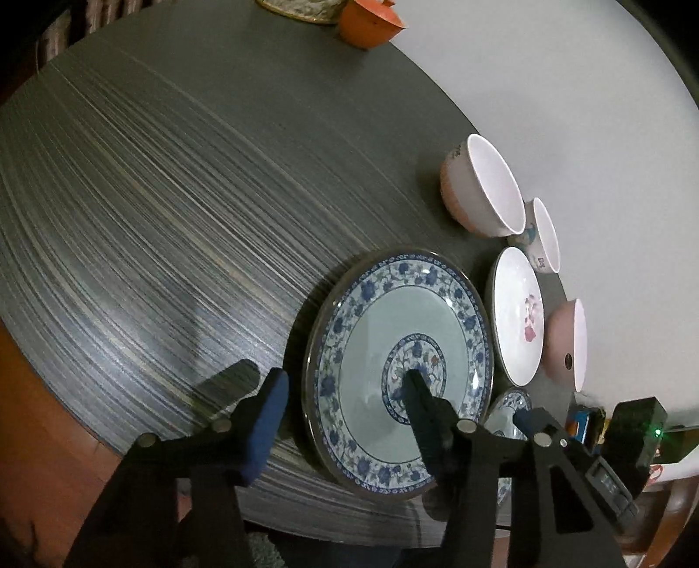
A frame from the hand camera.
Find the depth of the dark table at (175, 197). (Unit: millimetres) approximately 130 millimetres
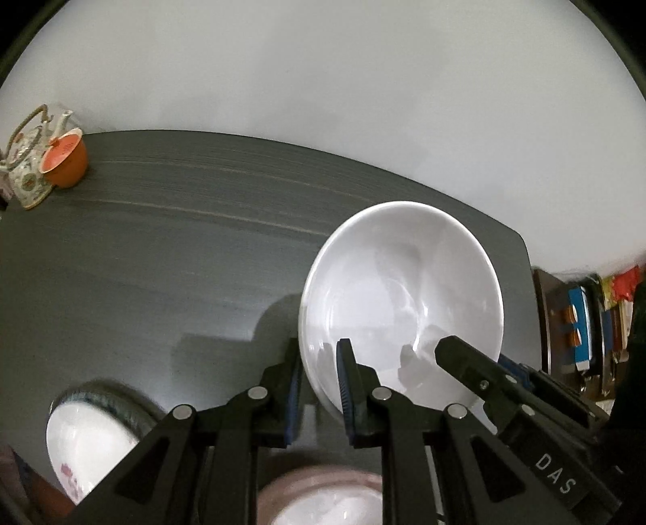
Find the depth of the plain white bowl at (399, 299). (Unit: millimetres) approximately 140 millimetres
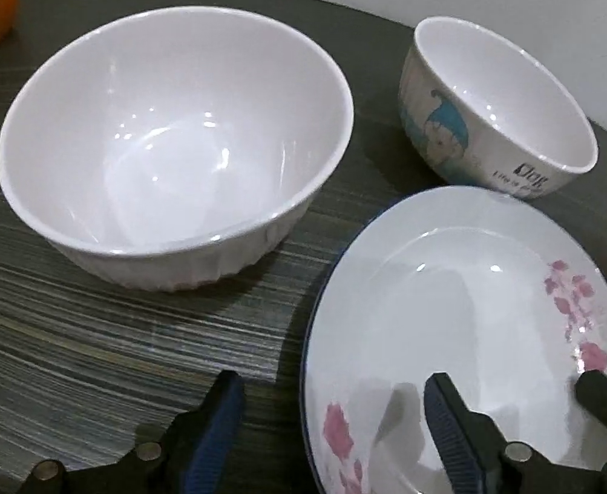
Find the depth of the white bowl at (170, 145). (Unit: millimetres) approximately 149 millimetres
